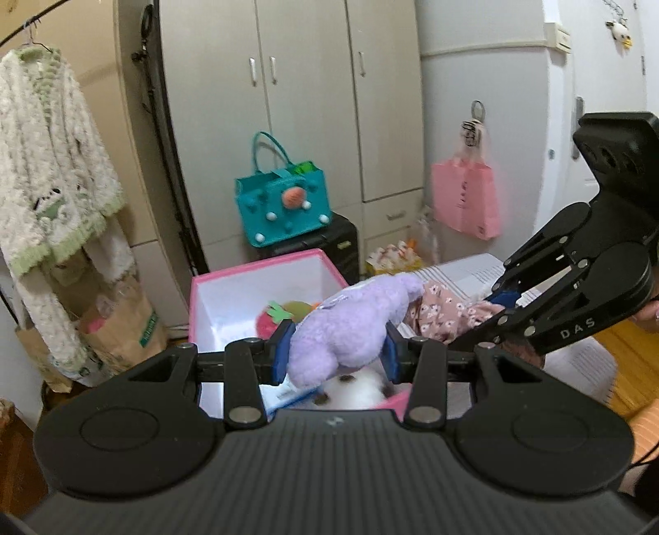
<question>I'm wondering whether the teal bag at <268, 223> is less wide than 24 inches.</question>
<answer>yes</answer>
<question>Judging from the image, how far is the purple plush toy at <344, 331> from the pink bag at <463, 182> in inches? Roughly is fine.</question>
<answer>44 inches</answer>
